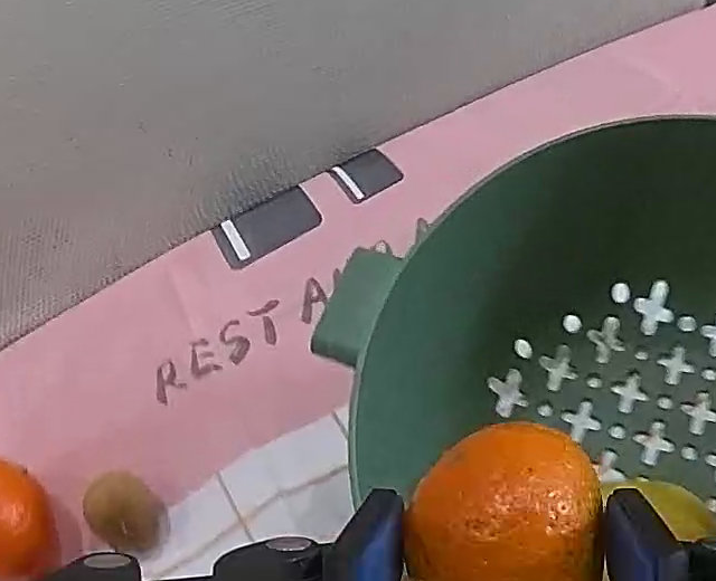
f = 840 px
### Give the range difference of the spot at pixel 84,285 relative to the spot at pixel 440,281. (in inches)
5.2 inches

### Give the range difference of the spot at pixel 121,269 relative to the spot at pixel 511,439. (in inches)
9.3 inches

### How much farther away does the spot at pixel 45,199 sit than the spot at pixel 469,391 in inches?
3.2 inches

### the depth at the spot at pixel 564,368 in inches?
11.1 inches

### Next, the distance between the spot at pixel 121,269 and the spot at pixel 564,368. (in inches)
8.0 inches

